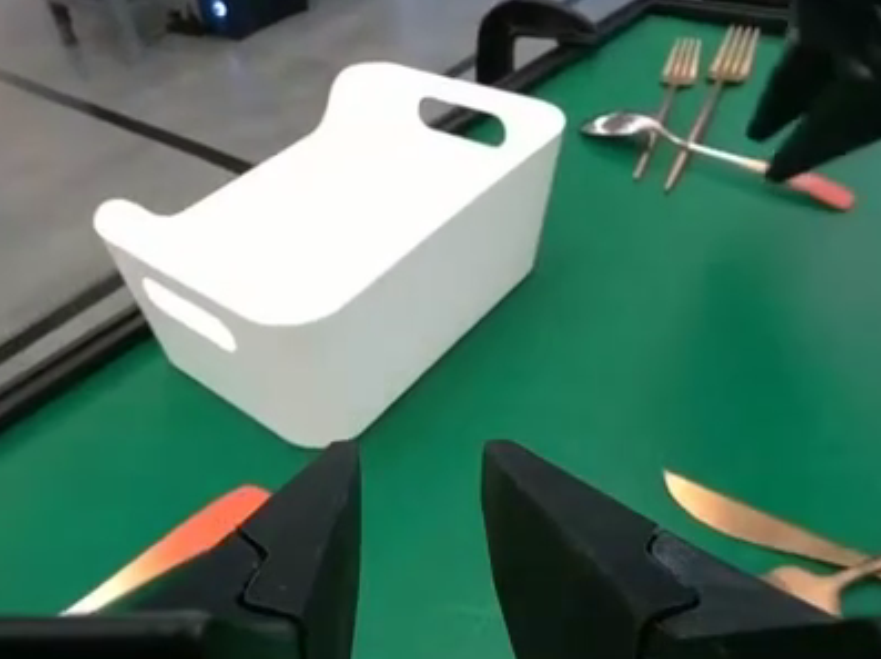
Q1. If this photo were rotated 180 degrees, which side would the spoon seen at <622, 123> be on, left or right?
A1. Left

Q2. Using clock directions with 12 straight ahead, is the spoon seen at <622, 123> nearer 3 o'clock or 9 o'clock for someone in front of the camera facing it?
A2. 9 o'clock

